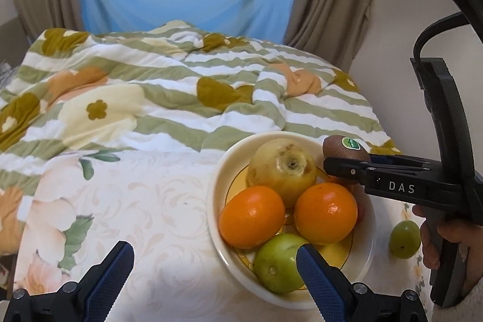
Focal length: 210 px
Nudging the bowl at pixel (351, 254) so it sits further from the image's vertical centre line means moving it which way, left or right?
right
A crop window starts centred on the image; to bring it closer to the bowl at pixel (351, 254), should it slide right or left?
right
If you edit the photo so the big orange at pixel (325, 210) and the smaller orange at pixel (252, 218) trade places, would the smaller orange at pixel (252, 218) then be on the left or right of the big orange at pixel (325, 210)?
right
